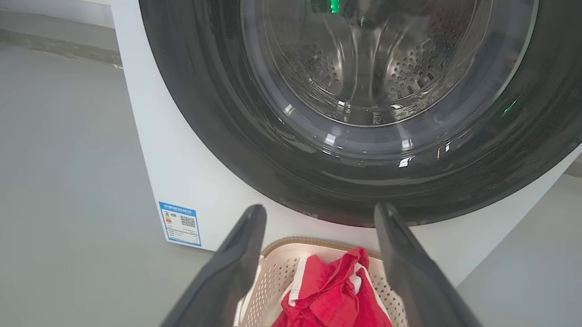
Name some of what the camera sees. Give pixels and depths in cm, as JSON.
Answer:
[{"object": "basket", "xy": [274, 276], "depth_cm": 47.6}]

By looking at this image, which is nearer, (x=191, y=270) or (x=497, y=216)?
(x=497, y=216)

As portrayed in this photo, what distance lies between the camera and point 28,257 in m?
0.503

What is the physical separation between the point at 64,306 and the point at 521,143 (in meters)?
0.717

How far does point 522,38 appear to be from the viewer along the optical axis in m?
0.287

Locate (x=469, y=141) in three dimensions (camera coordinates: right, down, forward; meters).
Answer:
(0.242, -0.031, 0.355)

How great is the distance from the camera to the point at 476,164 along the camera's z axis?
0.351 metres

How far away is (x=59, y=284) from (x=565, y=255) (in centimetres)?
127.9

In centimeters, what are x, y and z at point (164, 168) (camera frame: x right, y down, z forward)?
(-19.6, 0.9, 45.6)

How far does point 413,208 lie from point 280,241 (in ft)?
0.715

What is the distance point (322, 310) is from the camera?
0.397 metres

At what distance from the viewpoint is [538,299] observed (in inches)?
23.63

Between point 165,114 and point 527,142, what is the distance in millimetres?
470

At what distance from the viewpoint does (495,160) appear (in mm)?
337

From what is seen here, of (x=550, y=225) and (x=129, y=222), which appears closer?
(x=129, y=222)

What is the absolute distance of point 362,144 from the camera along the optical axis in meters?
0.405

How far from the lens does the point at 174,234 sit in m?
0.548

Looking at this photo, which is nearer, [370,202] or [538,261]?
[370,202]
